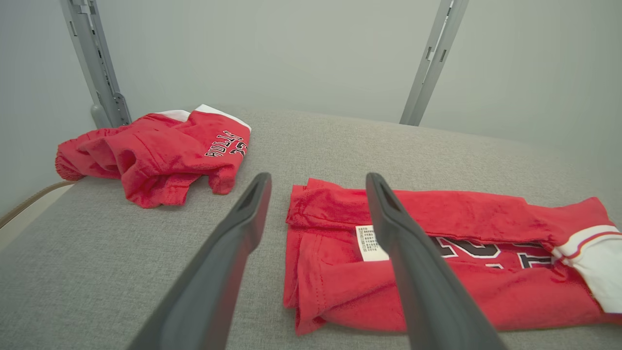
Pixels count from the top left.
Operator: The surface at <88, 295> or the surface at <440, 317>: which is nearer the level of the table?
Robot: The surface at <88, 295>.
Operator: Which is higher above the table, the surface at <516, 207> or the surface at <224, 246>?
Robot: The surface at <224, 246>.
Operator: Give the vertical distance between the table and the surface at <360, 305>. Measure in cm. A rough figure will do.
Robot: Approx. 2 cm.
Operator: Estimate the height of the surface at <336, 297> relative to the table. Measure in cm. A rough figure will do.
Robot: Approx. 4 cm.
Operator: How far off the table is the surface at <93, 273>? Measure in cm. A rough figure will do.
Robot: Approx. 0 cm.
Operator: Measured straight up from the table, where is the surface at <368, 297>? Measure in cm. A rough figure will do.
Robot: Approx. 2 cm.
